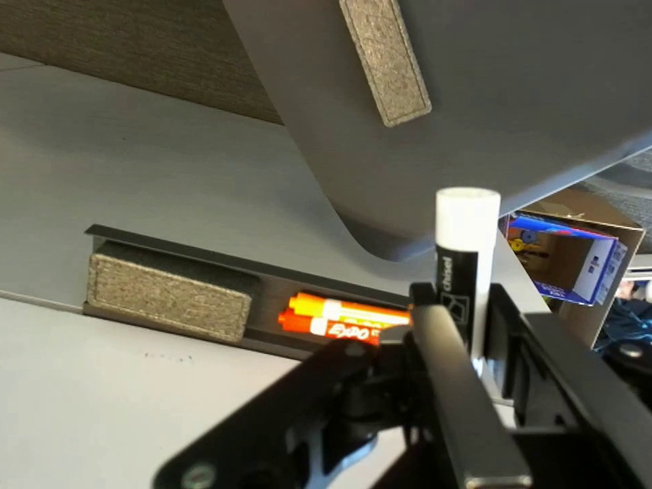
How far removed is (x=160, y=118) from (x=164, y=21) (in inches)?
11.70

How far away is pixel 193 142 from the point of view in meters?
0.975

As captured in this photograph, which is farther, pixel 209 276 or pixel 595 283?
pixel 595 283

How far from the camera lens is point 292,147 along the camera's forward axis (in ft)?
3.663

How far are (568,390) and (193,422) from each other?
1.024ft

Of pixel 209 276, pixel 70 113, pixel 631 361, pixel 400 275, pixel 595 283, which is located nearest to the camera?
pixel 631 361

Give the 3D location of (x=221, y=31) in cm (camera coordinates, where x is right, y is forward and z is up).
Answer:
(-24.7, 121.4, 50.7)

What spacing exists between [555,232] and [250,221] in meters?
0.717

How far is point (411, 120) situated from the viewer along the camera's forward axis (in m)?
0.504

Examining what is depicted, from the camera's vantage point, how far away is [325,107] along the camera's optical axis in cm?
52.2

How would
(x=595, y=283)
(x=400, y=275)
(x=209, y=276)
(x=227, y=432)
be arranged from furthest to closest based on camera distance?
(x=595, y=283) > (x=400, y=275) > (x=209, y=276) > (x=227, y=432)

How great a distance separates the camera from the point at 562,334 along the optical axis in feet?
0.408

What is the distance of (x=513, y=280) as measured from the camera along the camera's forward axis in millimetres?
719

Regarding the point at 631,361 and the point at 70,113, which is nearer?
the point at 631,361

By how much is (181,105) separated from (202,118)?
101 mm

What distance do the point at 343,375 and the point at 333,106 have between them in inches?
17.55

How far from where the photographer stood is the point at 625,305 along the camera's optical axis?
1241 mm

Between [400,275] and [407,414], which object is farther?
[400,275]

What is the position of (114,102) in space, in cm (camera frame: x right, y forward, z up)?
(-44.8, 110.8, 30.2)

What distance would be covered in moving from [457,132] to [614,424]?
1.484 feet

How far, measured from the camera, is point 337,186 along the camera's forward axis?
55.0cm

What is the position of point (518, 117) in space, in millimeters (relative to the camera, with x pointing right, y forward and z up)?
(196, 492, 130)

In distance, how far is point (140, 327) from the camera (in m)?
0.440
